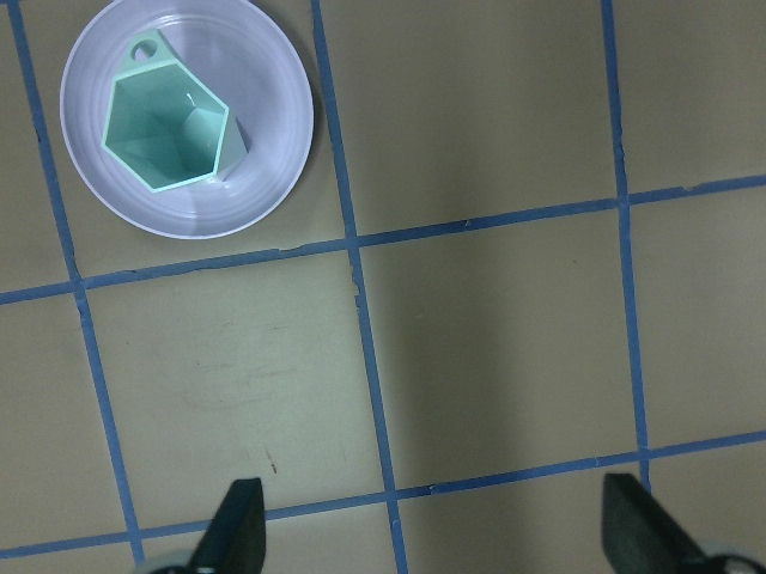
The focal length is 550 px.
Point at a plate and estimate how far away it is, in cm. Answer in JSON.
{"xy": [263, 168], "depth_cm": 47.1}
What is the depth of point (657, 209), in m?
0.495
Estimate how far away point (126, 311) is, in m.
0.491
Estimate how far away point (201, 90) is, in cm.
38.4
